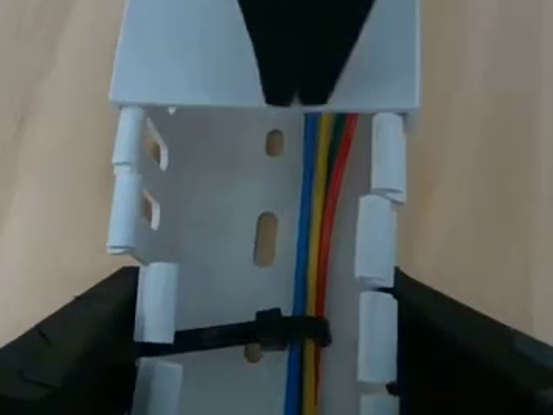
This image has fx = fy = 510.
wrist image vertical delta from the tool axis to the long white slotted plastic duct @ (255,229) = Up: 0.3 in
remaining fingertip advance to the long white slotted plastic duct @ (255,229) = 0.6 in
